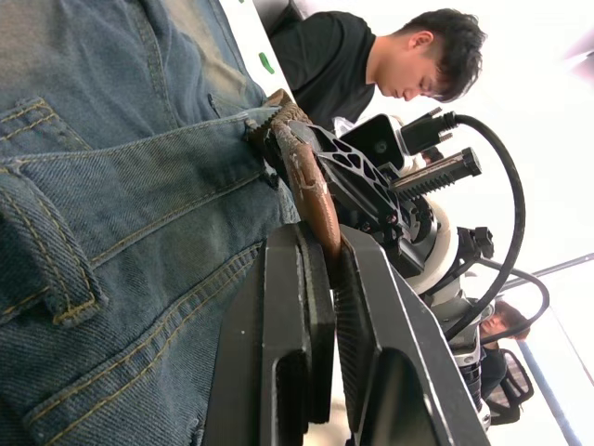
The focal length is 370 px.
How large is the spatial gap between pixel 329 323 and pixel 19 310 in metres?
0.098

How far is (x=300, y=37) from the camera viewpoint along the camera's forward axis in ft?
2.975

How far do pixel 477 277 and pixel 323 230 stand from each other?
0.200 m

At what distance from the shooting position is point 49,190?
0.401ft

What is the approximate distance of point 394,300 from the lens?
0.066m

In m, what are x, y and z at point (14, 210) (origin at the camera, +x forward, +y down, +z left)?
(0.106, -0.003, 0.082)

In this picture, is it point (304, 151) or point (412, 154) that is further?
point (412, 154)

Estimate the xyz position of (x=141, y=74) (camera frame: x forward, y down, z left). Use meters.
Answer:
(0.222, -0.090, 0.093)

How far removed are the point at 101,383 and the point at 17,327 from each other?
2.9 cm

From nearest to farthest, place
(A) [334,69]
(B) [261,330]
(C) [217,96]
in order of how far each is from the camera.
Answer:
(B) [261,330], (C) [217,96], (A) [334,69]

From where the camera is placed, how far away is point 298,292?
6.6cm

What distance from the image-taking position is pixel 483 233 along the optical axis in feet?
0.754

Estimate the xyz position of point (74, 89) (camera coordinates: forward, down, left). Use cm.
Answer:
(17.0, -6.2, 10.3)

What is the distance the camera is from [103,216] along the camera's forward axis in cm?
14.0

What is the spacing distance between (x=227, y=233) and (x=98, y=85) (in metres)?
0.101

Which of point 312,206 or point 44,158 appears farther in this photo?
point 44,158

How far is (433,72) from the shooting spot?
3.084ft

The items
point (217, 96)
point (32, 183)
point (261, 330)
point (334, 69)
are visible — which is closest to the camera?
point (261, 330)

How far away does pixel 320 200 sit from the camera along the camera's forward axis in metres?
0.085

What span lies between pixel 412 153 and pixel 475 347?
0.527 feet

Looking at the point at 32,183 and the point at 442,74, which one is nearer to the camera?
the point at 32,183

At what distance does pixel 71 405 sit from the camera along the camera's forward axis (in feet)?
0.348

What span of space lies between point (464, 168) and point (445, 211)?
0.091 feet
